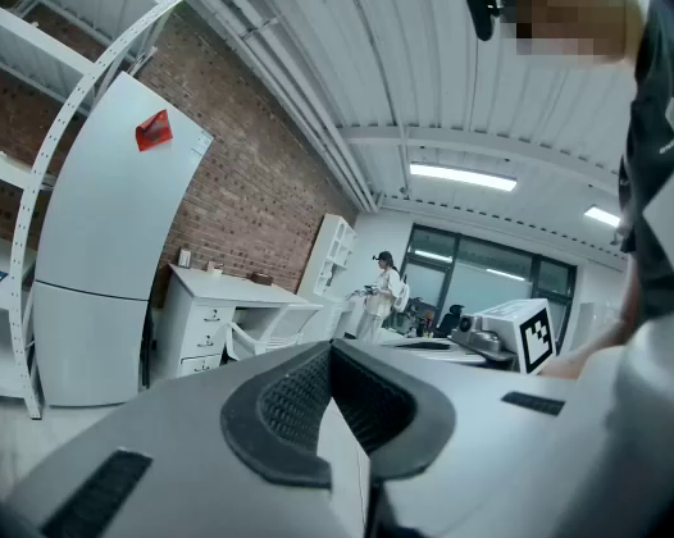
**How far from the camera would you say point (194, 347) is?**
101.3 cm

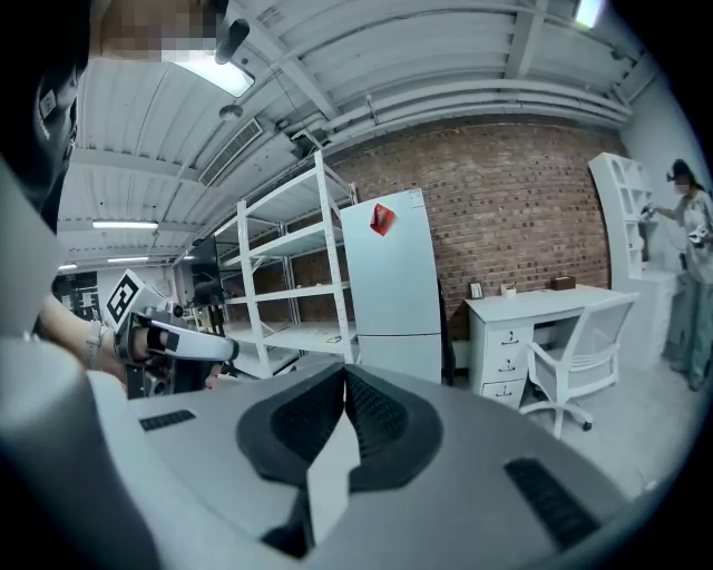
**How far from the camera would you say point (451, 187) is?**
127.1 cm

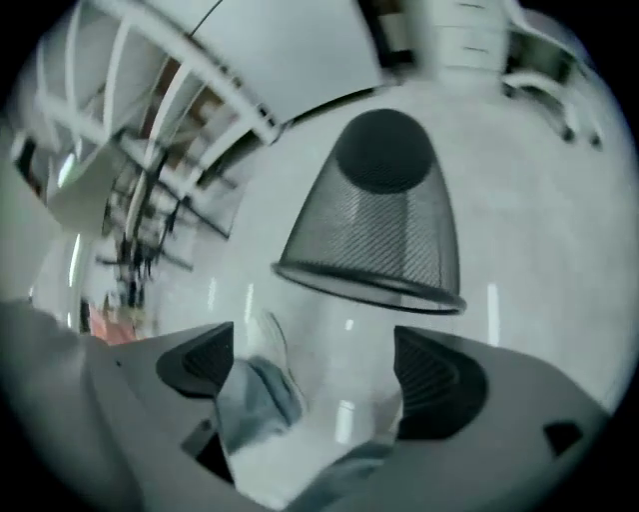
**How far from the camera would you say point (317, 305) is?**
33.1 cm

